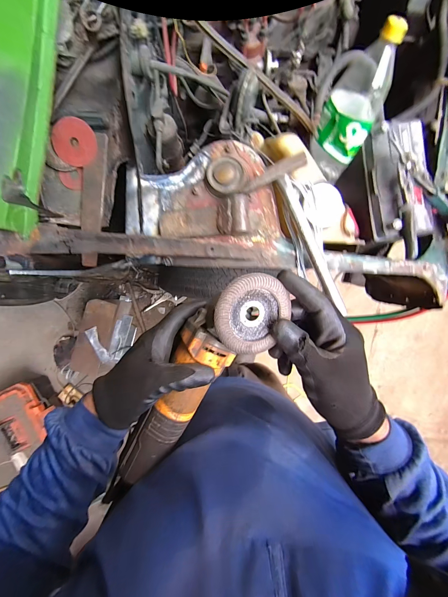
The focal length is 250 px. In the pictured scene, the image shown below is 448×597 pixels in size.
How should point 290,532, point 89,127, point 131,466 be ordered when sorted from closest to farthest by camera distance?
point 290,532 → point 131,466 → point 89,127

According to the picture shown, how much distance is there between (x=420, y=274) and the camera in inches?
20.00

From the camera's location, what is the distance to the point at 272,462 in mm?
283

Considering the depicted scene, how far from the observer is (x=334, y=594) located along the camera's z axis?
16.4cm

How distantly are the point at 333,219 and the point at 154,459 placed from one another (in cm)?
46.8

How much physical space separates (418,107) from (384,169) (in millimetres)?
228

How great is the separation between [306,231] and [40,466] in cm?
47.8

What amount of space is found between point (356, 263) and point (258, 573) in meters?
0.46

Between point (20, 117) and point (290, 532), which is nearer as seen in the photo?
point (290, 532)

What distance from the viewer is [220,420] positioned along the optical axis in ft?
1.10

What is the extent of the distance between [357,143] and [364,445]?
512mm

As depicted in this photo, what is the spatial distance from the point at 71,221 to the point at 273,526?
571 mm

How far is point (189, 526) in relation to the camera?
8.05 inches

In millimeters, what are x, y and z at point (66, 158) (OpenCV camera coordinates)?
(-304, -270, 489)

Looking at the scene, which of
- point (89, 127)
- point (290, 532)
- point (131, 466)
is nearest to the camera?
point (290, 532)

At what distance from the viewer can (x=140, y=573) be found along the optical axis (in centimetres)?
17.5

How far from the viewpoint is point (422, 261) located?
514mm

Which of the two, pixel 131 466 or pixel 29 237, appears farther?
pixel 29 237

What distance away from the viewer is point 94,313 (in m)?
1.11

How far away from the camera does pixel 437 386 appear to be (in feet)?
5.16

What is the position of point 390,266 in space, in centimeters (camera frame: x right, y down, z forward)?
(32.6, -6.3, 49.5)

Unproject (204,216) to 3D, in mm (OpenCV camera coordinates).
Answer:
(-33, -142, 441)

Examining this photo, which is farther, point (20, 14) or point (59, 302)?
point (59, 302)
